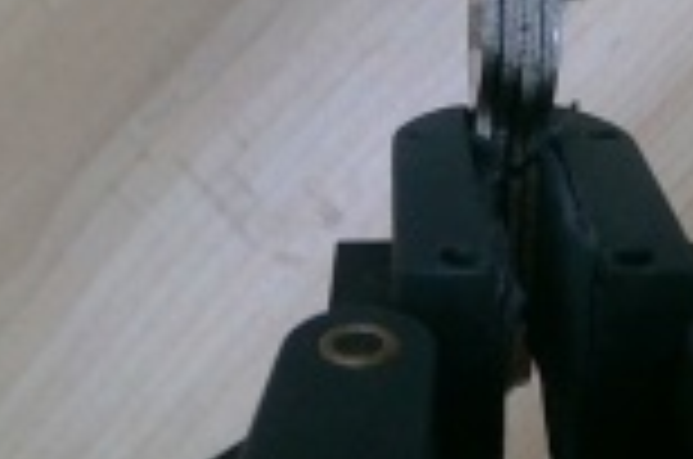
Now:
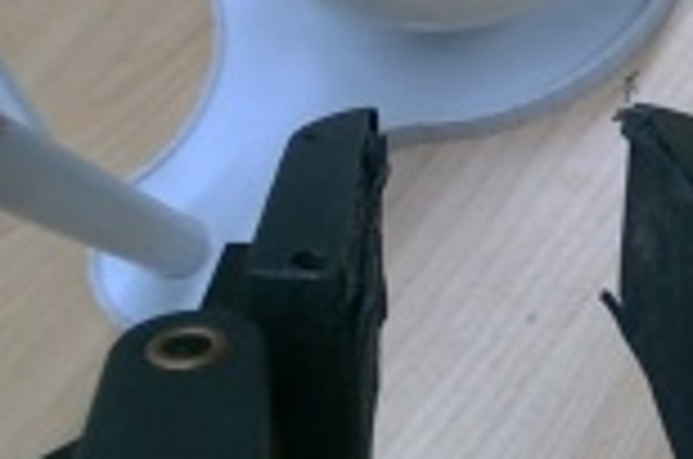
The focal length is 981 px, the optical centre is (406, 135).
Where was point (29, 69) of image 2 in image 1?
out of view
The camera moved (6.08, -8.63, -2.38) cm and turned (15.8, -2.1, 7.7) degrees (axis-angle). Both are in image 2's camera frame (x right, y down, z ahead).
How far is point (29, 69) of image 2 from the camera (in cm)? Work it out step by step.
Match in image 1: out of view, so can't triangulate
Depth ≈ 35.3 cm
